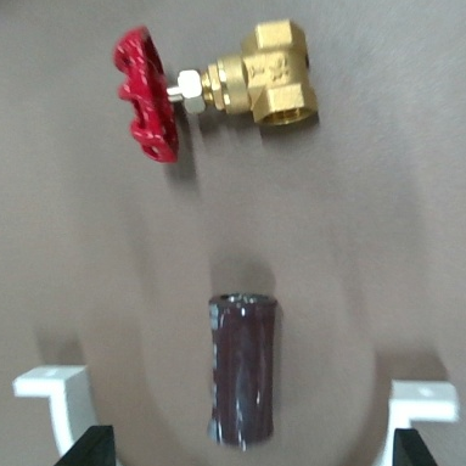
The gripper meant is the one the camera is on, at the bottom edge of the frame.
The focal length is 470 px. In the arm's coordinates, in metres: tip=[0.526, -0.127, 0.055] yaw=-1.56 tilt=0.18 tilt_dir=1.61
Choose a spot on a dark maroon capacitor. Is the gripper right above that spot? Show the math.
Dark maroon capacitor: pixel (245, 368)
Spot straight below the gripper: (284, 396)
Offset right in the picture ≈ -0.012 m
Offset up in the picture ≈ 0.020 m
Picture right, in the arm's axes = (cos(yaw), sin(yaw)) = (cos(-1.56), sin(-1.56)) = (0.011, -1.000)
Picture up, in the arm's axes = (-sin(yaw), cos(yaw)) = (1.000, 0.011)
Move = offset right × picture right + offset up × picture up = -0.012 × (0.011, -1.000) + 0.020 × (1.000, 0.011) = (0.020, 0.012) m
Target = tip + move = (0.526, -0.127) + (0.020, 0.012) = (0.546, -0.115) m
Distance to move = √(0.020² + 0.012²) = 0.023 m
Lined up (within 0.02 m)? 0.023 ≥ 0.02, so no
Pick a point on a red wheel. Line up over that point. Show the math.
Red wheel: pixel (145, 93)
Spot straight below the gripper: (284, 396)
Offset right in the picture ≈ -0.041 m
Offset up in the picture ≈ 0.127 m
Picture right, in the arm's axes = (cos(yaw), sin(yaw)) = (cos(-1.56), sin(-1.56)) = (0.011, -1.000)
Picture up, in the arm's axes = (-sin(yaw), cos(yaw)) = (1.000, 0.011)
Move = offset right × picture right + offset up × picture up = -0.041 × (0.011, -1.000) + 0.127 × (1.000, 0.011) = (0.127, 0.042) m
Target = tip + move = (0.526, -0.127) + (0.127, 0.042) = (0.653, -0.085) m
Distance to move = √(0.127² + 0.042²) = 0.134 m
Lined up already (within 0.02 m)? 0.134 ≥ 0.02, so no
